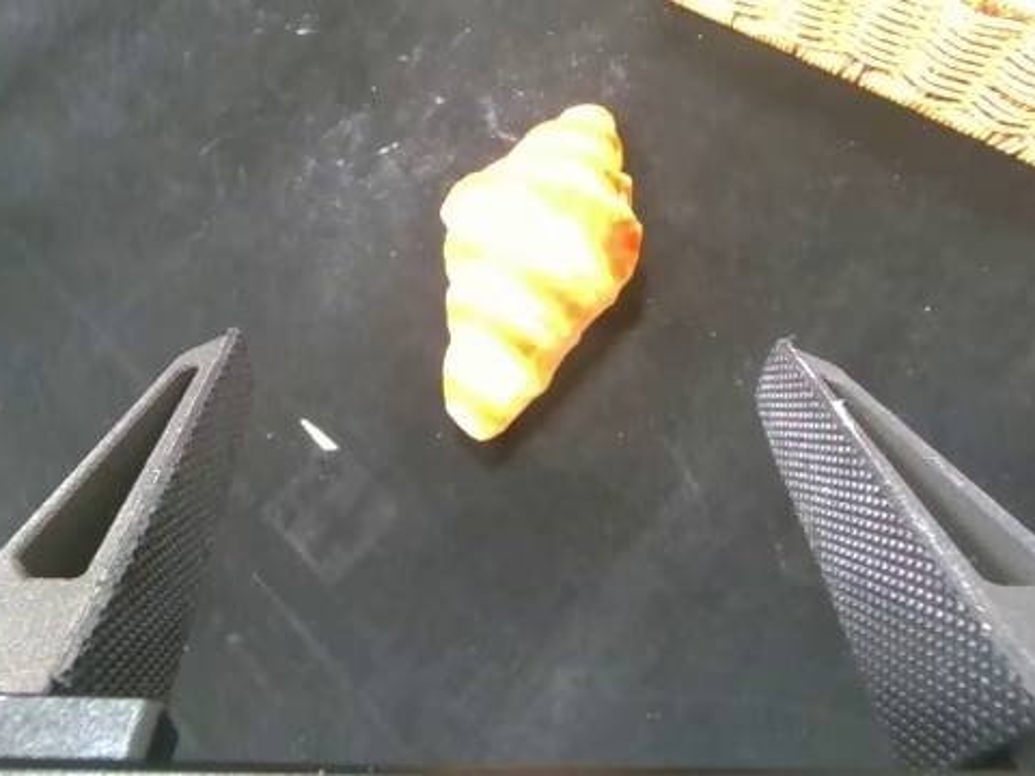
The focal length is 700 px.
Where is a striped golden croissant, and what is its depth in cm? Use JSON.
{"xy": [540, 248], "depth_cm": 27.2}
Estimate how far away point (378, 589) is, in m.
0.294
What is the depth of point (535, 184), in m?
0.276
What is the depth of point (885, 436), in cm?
10.5
